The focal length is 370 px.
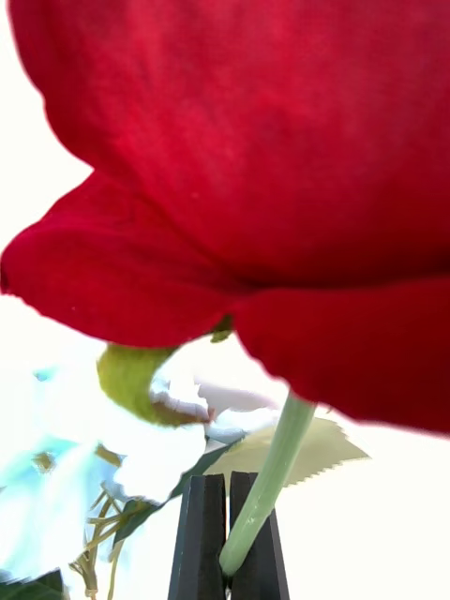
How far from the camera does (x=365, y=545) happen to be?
20.1 centimetres

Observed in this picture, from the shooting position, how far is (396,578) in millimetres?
204

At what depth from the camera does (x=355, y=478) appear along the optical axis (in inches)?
7.51

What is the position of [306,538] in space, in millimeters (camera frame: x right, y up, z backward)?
(48, -133, -204)

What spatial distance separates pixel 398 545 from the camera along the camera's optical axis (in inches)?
7.81

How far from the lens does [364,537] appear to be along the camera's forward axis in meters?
0.200

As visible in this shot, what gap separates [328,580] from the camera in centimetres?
21.0

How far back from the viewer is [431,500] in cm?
18.9

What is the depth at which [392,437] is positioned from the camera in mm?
182

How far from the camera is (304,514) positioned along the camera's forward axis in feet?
0.658
